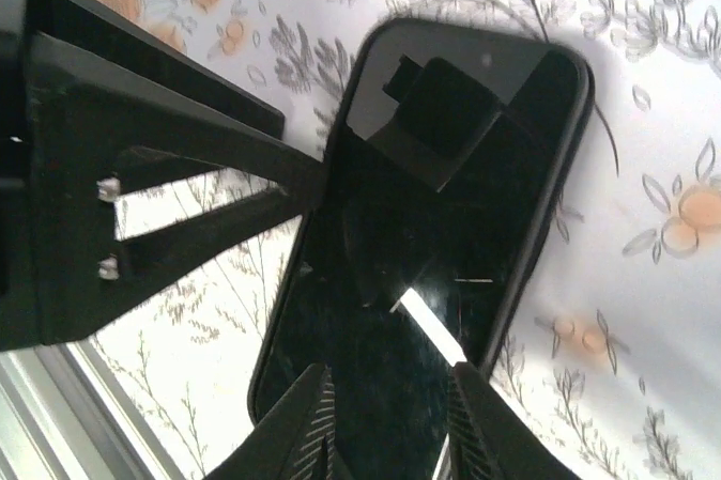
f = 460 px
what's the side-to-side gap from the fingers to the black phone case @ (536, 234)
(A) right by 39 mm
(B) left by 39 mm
A
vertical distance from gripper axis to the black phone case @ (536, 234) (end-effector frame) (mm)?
Up by 14 mm
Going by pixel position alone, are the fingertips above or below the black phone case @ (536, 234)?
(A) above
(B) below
B
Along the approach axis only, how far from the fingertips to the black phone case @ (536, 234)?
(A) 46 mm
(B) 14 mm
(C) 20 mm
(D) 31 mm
A
